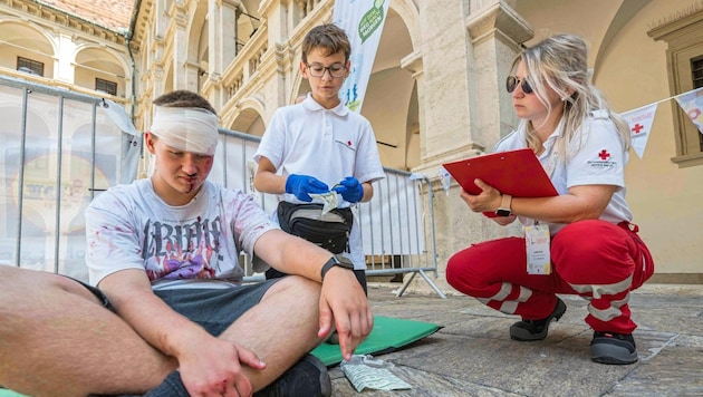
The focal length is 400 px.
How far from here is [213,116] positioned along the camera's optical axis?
1507 millimetres

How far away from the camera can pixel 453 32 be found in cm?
483

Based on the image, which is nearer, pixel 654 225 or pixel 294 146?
pixel 294 146

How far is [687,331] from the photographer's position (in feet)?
7.15

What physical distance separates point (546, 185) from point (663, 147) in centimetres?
641

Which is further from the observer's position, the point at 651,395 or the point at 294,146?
the point at 294,146

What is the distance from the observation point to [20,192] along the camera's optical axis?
8.29 feet

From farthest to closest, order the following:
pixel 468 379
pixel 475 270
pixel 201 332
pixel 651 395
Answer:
pixel 475 270 → pixel 468 379 → pixel 651 395 → pixel 201 332

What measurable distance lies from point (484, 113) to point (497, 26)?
978mm

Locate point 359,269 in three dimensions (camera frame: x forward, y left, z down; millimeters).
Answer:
(2125, -44, 372)

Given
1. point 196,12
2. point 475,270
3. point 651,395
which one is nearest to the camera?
point 651,395

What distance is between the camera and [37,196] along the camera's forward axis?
269 centimetres

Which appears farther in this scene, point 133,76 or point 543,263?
point 133,76

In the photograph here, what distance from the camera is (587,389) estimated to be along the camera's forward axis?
49.9 inches

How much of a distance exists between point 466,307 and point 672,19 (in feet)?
19.9

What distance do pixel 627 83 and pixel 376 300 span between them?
19.0 ft

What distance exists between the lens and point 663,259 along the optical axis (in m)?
6.25

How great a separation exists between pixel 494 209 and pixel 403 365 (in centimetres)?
75

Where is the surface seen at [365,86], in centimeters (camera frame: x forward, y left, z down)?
(408, -14, -113)

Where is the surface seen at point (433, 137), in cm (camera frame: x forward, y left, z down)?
(491, -99, -74)

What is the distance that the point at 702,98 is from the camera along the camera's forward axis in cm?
473

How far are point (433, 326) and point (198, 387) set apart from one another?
4.86ft

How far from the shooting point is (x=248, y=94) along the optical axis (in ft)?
33.8
